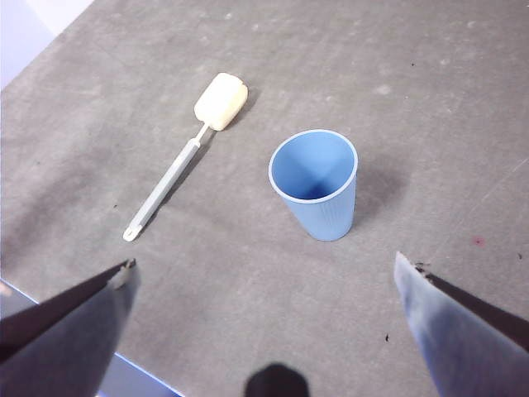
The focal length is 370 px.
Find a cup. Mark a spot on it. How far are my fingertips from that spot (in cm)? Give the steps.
Where the fingertips would meet: pixel (270, 269), depth ≈ 13.4 cm
Cup: pixel (312, 167), depth ≈ 40.2 cm
Forward = object depth - fingertip depth = 40.2 - 13.4 = 26.8 cm
Right of the fingertips ≈ 4.5 cm
Down from the fingertips ≈ -5.8 cm
Straight-line distance = sqrt(forward^2 + right^2 + down^2) = sqrt(26.8^2 + 4.5^2 + (-5.8)^2) = 27.8 cm
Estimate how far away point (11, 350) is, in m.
0.072
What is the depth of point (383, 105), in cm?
49.8
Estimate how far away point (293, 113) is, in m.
0.535
